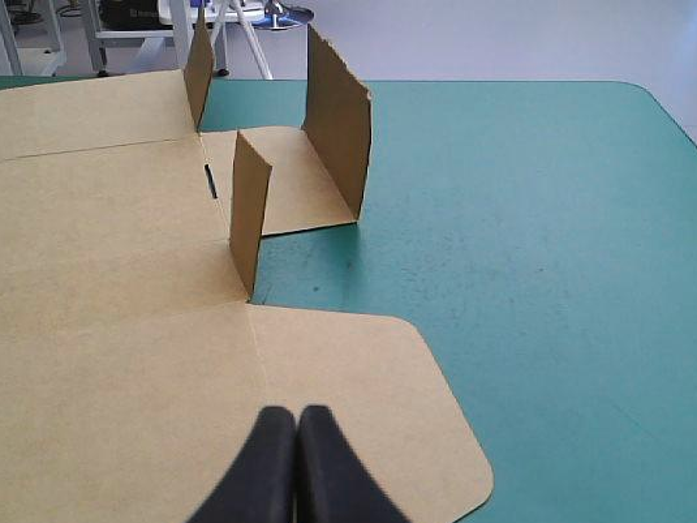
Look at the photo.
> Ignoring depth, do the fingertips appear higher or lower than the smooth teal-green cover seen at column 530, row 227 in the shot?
lower
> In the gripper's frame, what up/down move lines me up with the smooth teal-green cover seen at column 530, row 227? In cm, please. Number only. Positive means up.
-6
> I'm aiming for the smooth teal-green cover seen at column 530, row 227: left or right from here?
right
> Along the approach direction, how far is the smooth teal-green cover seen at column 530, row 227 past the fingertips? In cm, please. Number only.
38
